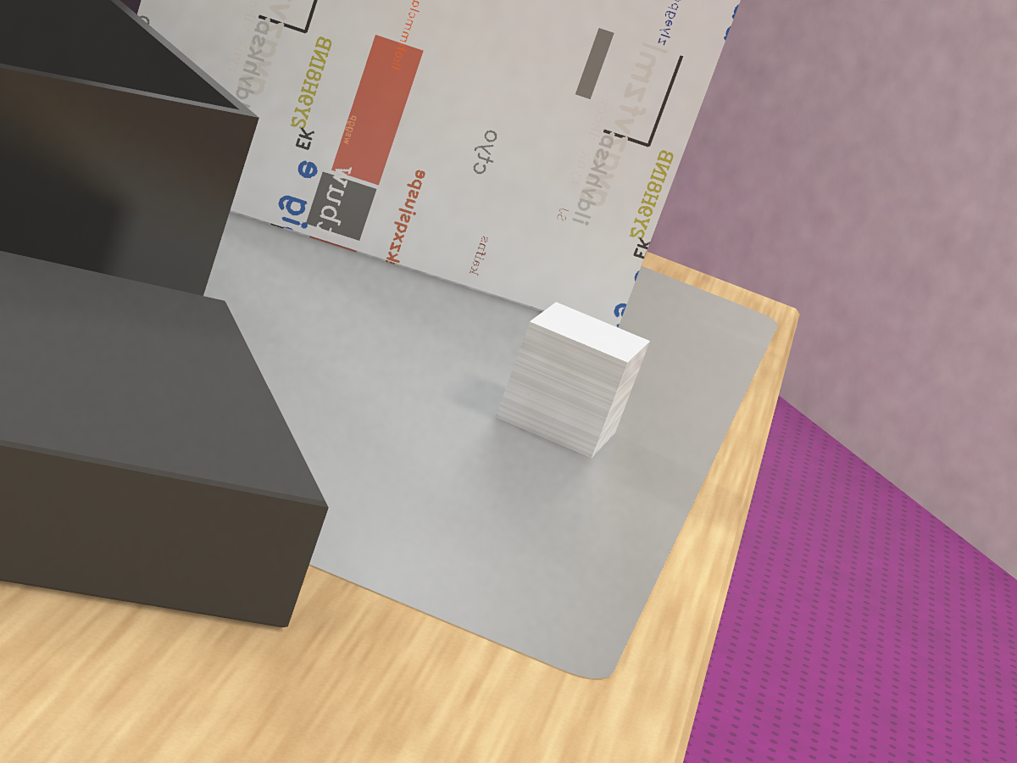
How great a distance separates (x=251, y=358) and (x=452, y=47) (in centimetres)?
22.2

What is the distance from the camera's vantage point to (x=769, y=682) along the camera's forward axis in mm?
2913

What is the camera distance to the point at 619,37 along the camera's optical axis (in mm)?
715

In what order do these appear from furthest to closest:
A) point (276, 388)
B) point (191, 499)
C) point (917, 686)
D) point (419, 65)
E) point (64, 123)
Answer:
point (917, 686) → point (419, 65) → point (276, 388) → point (64, 123) → point (191, 499)

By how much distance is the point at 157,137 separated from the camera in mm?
559

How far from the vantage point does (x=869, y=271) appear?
400.0 centimetres

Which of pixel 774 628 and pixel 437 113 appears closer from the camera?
pixel 437 113

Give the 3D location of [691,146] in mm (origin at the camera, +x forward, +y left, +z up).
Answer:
(4464, -354, 456)

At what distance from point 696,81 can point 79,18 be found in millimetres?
192

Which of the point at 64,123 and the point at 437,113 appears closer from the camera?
the point at 64,123

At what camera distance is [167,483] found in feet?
1.453

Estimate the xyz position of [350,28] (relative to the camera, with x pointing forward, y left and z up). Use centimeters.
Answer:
(71.1, 4.9, 10.9)

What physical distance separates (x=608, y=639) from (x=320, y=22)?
27.0cm

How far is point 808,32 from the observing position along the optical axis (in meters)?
4.210

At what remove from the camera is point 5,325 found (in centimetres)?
48.6

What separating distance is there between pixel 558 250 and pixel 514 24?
74 millimetres

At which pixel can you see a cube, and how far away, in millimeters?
[572,379], 622 millimeters

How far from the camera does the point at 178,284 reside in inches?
22.84
